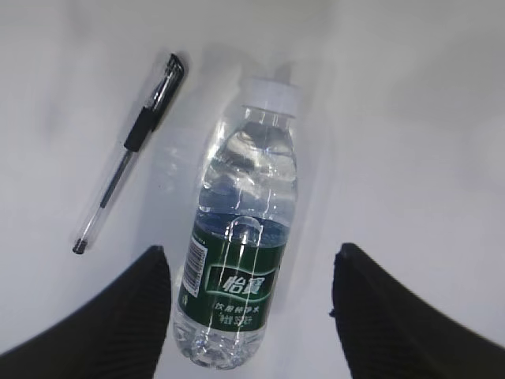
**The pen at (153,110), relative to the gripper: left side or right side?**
left

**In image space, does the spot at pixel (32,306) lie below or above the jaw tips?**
below

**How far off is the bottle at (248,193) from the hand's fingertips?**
98 mm

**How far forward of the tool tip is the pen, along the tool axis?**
146 mm

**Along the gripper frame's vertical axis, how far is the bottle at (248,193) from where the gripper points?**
down: 26 mm

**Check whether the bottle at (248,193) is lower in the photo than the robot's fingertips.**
no

